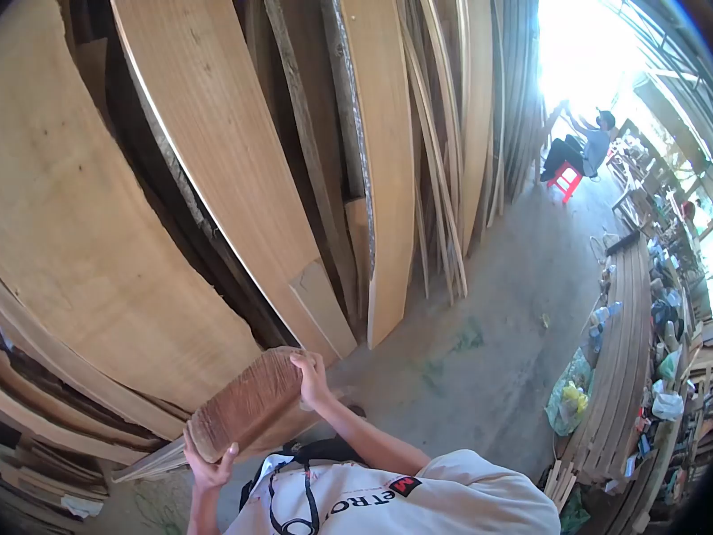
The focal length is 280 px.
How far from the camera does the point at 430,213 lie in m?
1.700

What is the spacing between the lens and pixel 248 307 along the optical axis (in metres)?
1.039

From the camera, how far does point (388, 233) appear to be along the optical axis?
102.2cm

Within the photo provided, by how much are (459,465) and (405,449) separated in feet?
0.469

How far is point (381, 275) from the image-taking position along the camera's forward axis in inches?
44.44

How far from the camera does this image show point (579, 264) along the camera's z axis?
1.938 metres

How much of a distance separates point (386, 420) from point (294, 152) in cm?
139.6

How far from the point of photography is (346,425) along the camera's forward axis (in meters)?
0.413

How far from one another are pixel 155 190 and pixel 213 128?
337 millimetres

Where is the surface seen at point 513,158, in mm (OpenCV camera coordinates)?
(1436, -971, 2046)

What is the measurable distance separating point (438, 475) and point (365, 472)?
0.330 feet

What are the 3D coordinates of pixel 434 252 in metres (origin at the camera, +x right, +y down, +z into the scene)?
(0.528, -0.099, 1.813)

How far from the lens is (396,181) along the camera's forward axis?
0.907m

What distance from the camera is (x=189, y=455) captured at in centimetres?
31.0

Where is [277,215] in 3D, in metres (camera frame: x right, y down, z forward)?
(-0.216, -0.142, 0.726)

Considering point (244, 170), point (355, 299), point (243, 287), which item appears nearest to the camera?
point (244, 170)

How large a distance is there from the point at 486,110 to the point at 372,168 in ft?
2.953

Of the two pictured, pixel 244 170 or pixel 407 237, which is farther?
pixel 407 237

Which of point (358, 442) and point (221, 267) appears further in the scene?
point (221, 267)

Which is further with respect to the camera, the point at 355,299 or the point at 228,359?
the point at 355,299

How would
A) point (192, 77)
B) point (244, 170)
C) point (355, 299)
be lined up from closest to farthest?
point (192, 77), point (244, 170), point (355, 299)

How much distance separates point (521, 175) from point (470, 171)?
152.8cm

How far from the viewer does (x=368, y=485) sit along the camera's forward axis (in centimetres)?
25.7
